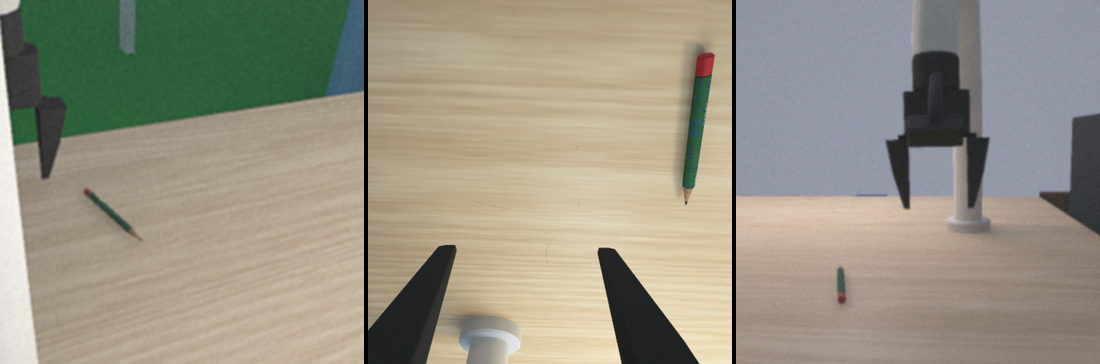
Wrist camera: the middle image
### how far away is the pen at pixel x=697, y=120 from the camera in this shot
182 mm

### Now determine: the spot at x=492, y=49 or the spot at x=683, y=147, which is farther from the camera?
the spot at x=683, y=147

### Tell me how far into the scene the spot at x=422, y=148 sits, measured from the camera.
195 mm

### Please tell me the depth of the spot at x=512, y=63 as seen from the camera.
163 mm

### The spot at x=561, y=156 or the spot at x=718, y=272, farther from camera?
the spot at x=718, y=272

